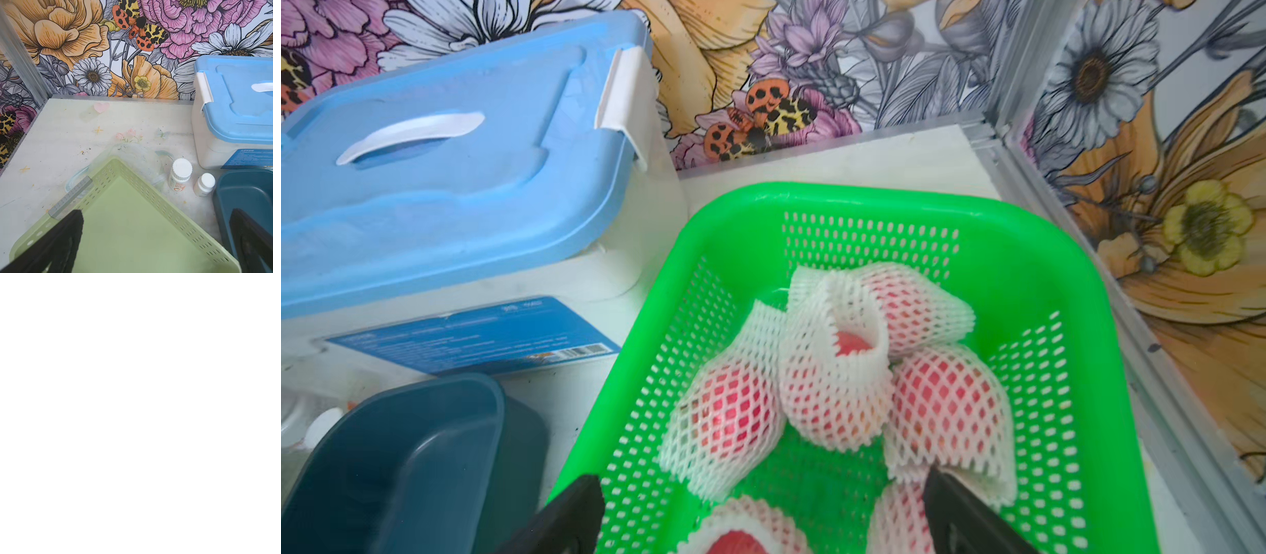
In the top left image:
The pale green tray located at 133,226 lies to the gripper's left.
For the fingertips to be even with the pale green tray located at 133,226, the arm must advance 139 millimetres.
